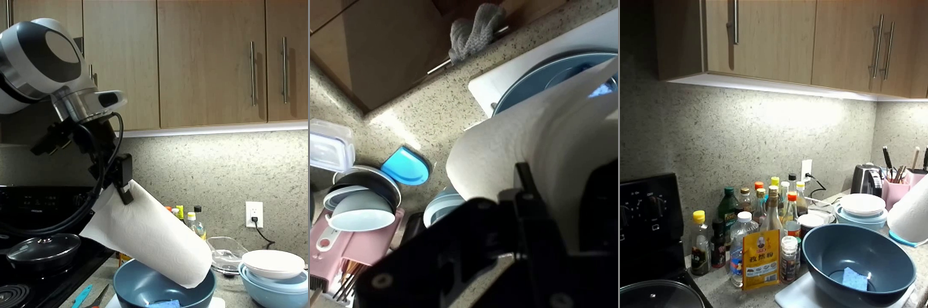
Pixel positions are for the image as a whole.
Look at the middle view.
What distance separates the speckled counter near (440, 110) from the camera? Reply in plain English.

The speckled counter near (440, 110) appears at a camera distance of 64.6 cm.

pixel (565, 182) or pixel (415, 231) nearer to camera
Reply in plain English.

When pixel (565, 182) and pixel (415, 231) are compared by distance to the camera, the closer is pixel (565, 182).

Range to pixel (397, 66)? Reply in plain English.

Pixel (397, 66) is at a depth of 91.6 cm.

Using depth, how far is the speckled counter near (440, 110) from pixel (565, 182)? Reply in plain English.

The Euclidean distance from the speckled counter near (440, 110) to pixel (565, 182) measures 52.4 cm.

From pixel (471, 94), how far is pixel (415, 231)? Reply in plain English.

The real-world distance between pixel (471, 94) and pixel (415, 231) is approximately 44.3 cm.

